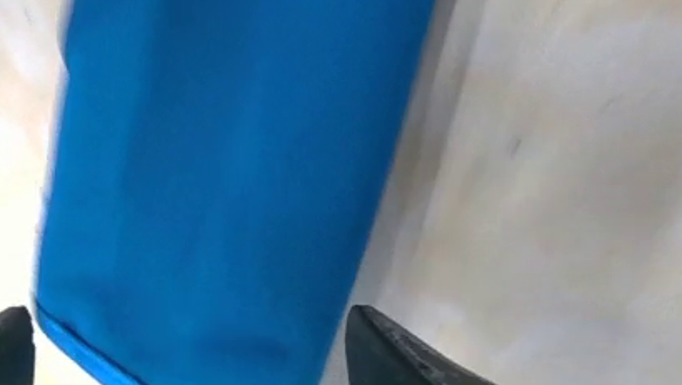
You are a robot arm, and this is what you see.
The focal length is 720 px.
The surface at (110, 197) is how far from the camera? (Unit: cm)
About 18.1 cm
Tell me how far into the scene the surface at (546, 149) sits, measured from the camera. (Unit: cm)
About 15.7 cm
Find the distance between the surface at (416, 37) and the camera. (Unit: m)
About 0.151 m
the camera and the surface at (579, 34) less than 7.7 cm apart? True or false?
False
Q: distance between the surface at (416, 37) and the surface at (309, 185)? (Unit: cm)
About 3.8 cm
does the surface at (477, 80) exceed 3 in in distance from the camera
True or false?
True
